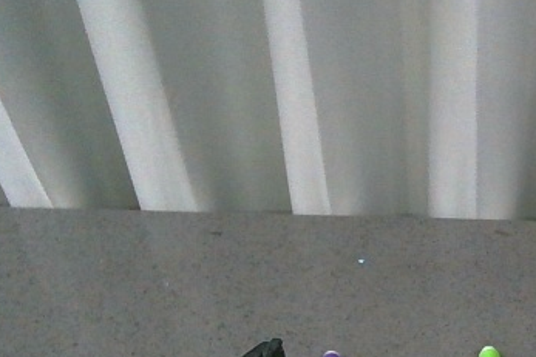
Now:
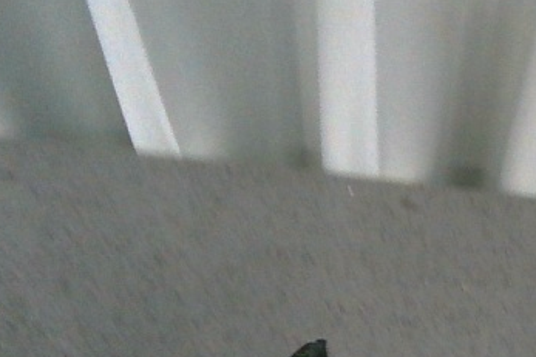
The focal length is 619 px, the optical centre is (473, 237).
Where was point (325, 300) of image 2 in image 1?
[455, 291]
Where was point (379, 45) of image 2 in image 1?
[477, 114]
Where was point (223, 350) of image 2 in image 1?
[392, 322]
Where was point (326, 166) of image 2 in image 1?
[435, 211]
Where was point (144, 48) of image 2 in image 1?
[316, 132]
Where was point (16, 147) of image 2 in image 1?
[215, 216]
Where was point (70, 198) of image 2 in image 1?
[261, 243]
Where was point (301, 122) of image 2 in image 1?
[412, 185]
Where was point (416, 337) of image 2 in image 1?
[526, 309]
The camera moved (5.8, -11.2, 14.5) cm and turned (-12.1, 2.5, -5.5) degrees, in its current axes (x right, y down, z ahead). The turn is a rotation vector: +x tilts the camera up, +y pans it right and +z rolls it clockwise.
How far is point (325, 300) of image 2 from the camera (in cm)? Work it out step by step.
In image 1: (455, 291)
Lens distortion: small
Corrected for the turn = (455, 291) rotated by (12.1, -2.5, 5.5) degrees = (429, 157)
Disparity in y = 157 − 300 = -143 px
Pixels from centre = 157 − 237 = -80 px
Depth = (focal length × move down − pixels from centre × move ahead) / disparity = (619 × (-11.2) − (-80) × 14.5) / (-143) = (-6932.8 − (-1160)) / (-143) = -5772.8 / (-143) = 40.4 cm
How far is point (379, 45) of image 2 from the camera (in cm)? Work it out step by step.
In image 1: (477, 114)
Lens distortion: small
Corrected for the turn = (477, 114) rotated by (12.1, -2.5, 5.5) degrees = (468, -30)
Disparity in x = 468 − 379 = 89 px
Pixels from centre = 468 − 473 = -5 px
Depth = (focal length × move right − pixels from centre × move ahead) / disparity = (619 × 5.8 − (-5) × 14.5) / 89 = (3590.2 − (-72.5)) / 89 = 3662.7 / 89 = 41.2 cm
